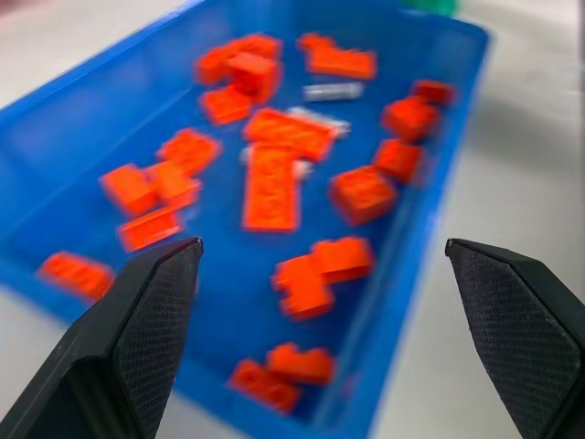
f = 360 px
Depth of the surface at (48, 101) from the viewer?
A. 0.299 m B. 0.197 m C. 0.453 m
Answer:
B.
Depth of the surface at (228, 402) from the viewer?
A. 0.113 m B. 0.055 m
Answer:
A.
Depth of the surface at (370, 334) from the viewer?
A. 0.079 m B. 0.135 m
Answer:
B.
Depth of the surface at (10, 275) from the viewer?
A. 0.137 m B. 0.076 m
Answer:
A.
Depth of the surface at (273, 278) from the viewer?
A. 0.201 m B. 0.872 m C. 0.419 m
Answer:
A.
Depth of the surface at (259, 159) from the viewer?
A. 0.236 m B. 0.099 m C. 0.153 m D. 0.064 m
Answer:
A.
